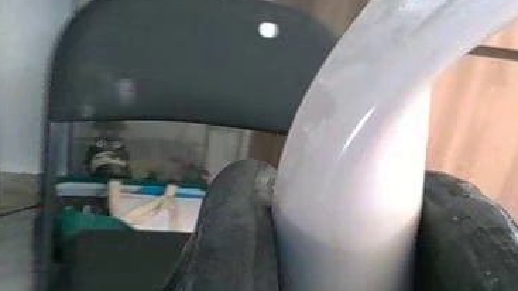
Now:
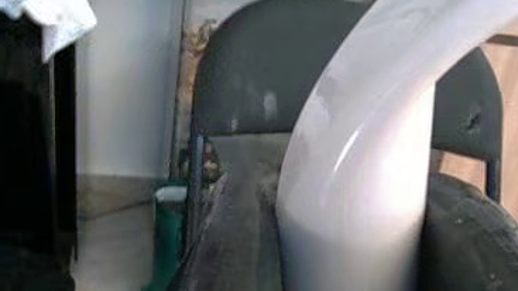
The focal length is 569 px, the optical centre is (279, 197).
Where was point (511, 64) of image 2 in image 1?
hidden
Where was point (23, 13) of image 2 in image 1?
out of view
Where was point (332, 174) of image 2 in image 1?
moved
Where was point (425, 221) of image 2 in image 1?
on the gripper
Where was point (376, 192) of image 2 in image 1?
moved
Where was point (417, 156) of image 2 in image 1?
on the gripper
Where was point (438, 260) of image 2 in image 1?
on the gripper
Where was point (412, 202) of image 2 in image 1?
on the gripper
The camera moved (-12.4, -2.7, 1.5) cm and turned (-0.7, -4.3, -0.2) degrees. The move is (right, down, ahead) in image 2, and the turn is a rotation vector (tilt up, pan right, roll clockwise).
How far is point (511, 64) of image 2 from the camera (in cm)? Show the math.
In image 1: hidden, so can't triangulate
Estimated depth: about 102.9 cm
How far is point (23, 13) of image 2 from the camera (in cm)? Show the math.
In image 1: out of view, so can't triangulate
Estimated depth: about 74.6 cm
